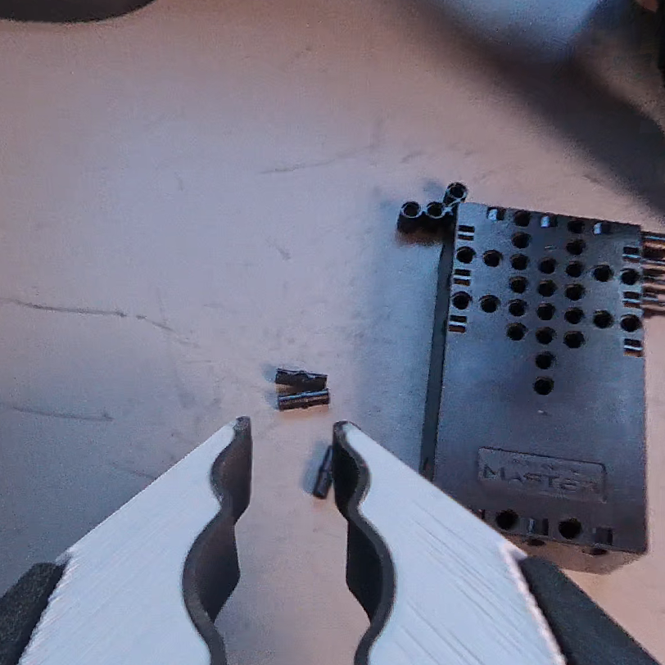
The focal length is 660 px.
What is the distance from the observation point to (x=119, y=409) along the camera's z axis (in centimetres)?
20.1

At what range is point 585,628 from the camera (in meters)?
0.079

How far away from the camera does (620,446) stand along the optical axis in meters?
0.178

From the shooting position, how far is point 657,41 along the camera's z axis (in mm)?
300

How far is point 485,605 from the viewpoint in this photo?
8.3cm

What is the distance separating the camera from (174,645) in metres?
0.073

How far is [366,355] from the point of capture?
217mm

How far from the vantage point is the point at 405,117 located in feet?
0.892

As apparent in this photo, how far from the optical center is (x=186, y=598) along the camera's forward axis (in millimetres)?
81
